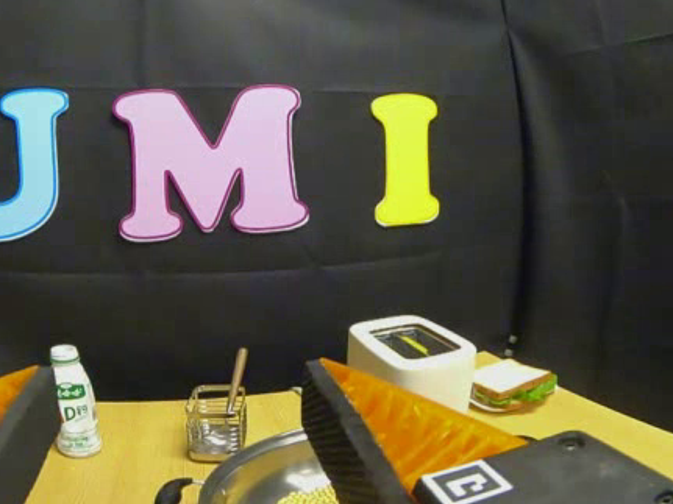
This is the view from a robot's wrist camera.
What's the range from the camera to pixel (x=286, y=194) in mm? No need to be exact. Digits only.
947
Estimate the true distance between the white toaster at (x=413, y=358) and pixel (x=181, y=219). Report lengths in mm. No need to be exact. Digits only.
512
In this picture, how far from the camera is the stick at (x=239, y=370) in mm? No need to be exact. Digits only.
680
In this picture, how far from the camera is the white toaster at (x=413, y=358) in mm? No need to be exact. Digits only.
600
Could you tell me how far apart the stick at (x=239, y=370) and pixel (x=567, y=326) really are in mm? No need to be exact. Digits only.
743
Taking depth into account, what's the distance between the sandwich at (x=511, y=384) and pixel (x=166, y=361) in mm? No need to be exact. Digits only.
621
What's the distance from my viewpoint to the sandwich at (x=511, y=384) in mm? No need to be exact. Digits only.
704
